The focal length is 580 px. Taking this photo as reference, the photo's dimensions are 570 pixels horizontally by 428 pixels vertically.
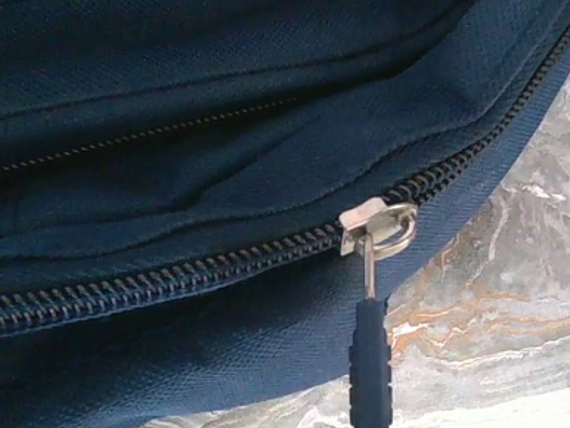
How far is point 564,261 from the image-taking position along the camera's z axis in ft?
0.627

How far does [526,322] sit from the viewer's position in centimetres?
18.5

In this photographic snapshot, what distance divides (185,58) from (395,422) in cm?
12.1

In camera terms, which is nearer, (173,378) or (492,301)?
(173,378)

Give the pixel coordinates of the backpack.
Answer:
[176, 124]

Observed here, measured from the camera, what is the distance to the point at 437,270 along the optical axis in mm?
182

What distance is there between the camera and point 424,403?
17.4 centimetres

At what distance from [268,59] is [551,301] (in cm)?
12.2

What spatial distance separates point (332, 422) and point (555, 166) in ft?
0.382

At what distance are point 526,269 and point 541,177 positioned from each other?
3.3 cm

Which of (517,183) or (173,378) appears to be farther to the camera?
(517,183)

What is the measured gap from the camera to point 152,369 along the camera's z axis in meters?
0.134

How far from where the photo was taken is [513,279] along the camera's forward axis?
18.6 cm

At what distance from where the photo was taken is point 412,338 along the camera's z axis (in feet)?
0.580

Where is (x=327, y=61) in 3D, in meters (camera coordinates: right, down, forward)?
(0.012, -0.042, 0.164)

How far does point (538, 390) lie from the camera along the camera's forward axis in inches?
7.19

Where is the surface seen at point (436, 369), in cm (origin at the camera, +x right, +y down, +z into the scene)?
(4.8, 4.9, 17.7)
